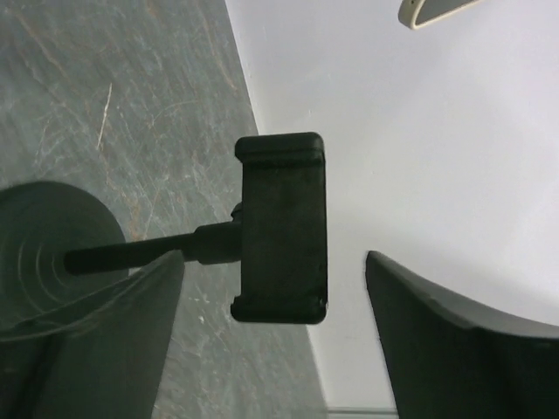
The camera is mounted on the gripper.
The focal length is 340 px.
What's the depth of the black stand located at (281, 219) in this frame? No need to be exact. around 6 inches
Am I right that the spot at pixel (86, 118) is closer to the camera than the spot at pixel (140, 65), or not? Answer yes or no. yes
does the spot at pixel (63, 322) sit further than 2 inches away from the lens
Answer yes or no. yes
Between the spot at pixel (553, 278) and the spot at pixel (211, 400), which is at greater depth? the spot at pixel (553, 278)
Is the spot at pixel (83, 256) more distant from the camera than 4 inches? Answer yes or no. yes
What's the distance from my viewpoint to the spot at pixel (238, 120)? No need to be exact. around 23 inches
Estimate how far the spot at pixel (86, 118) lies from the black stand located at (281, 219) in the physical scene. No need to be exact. around 9 inches
